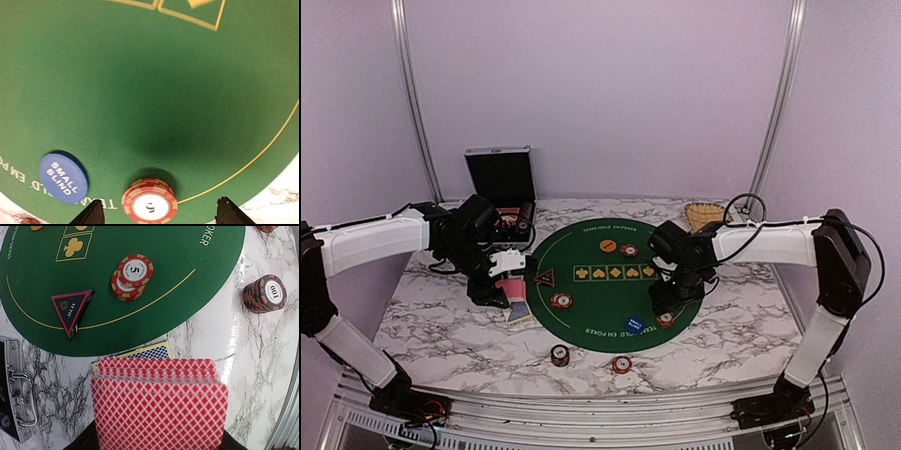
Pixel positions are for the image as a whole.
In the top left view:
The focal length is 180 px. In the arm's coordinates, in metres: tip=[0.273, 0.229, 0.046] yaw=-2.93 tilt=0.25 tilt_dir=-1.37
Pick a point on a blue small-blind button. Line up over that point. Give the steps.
Blue small-blind button: pixel (62, 176)
Spot straight below the gripper: (160, 187)
Error right in the image: about -0.081 m
Error up in the image: about 0.001 m
Image right, in the arm's axes = (cos(yaw), sin(yaw)) = (cos(-2.93), sin(-2.93)) = (-0.978, -0.210)
Image up, in the arm's axes = (-sin(yaw), cos(yaw)) = (0.210, -0.978)
Move = error right * image right + error up * image up = -0.081 * (-0.978, -0.210) + 0.001 * (0.210, -0.978) = (0.079, 0.016) m
Target = tip + move = (0.273, 0.229) + (0.079, 0.016) = (0.352, 0.245) m
Distance to move = sqrt(0.079^2 + 0.016^2) = 0.081 m
Lined up already (within 0.02 m)? 0.081 >= 0.02, so no
